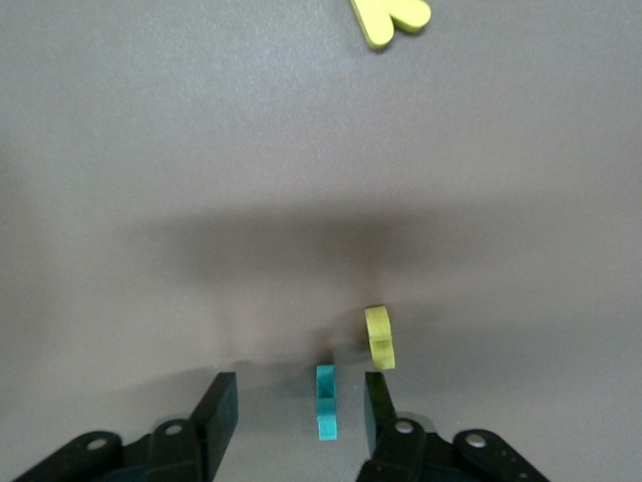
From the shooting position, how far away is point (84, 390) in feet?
0.545

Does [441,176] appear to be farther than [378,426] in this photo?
Yes

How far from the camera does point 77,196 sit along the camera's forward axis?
0.146m

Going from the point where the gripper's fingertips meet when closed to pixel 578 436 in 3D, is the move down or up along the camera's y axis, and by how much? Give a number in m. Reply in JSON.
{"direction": "down", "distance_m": 0.027}

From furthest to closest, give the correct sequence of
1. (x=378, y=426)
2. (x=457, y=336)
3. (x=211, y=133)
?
(x=457, y=336)
(x=211, y=133)
(x=378, y=426)

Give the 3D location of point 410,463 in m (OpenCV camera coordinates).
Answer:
(0.021, 0.053, 0.094)

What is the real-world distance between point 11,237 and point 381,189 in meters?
0.144

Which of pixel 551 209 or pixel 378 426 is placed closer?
pixel 378 426

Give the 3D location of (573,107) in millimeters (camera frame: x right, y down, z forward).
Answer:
(93, -51, 144)

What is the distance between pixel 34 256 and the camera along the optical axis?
151 millimetres

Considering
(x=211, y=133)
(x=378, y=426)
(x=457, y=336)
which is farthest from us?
(x=457, y=336)

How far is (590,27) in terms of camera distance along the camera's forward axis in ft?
0.450

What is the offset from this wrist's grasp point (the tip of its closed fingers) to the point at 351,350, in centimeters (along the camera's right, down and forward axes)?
(2.2, -1.7, 0.1)

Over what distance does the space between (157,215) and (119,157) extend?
2.5 cm

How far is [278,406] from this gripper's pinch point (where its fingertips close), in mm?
15

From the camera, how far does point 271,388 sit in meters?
0.168

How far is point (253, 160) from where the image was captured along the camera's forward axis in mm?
145

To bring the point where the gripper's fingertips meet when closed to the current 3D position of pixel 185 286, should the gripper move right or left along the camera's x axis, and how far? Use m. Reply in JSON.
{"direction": "left", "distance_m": 0.046}

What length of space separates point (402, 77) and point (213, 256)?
0.321ft

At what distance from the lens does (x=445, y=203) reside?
0.151 m

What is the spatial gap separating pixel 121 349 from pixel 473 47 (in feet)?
0.594

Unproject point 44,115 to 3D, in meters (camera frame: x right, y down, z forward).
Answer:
(-0.101, -0.047, 0.139)

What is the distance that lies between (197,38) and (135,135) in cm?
4.1

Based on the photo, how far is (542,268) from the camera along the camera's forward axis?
15.9 cm

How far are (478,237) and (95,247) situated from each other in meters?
0.151

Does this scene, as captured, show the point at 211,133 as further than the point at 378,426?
Yes

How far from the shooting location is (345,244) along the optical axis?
154 millimetres
